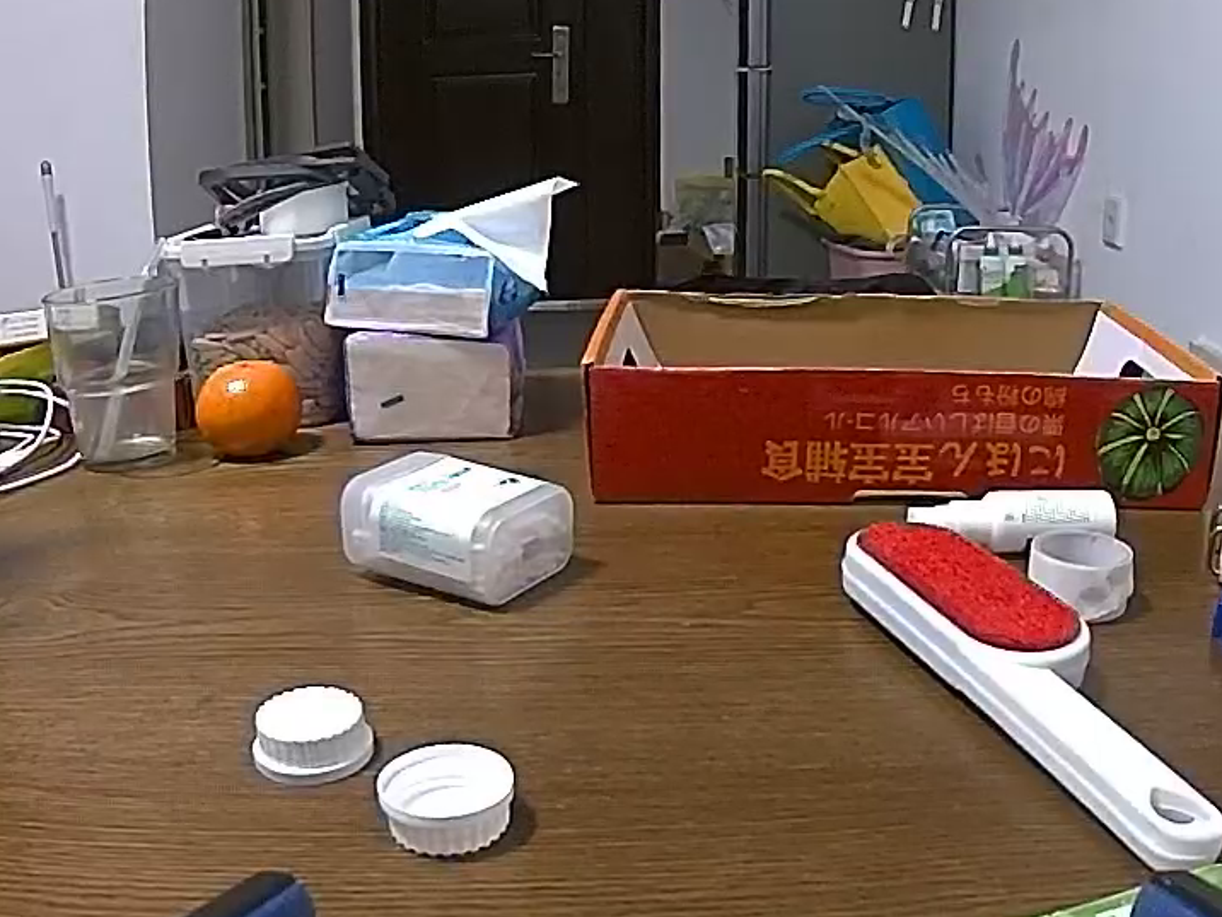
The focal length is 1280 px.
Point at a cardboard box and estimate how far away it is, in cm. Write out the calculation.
Position in the image: (832, 397)
Endpoints: (587, 396), (1220, 404)
Size in the image = sqrt((1220 - 587)^2 + (404 - 396)^2) = 633 px
Real size: about 32.0 cm
Depth = focal length * real size / size in the image = 1280 * 32.0 / 633 = 64.7 cm
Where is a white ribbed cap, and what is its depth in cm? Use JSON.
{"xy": [309, 728], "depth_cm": 39.5}
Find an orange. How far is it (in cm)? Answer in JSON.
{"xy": [243, 405], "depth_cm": 69.6}
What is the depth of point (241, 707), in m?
0.436
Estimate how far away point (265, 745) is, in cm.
39.3
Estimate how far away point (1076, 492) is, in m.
0.636
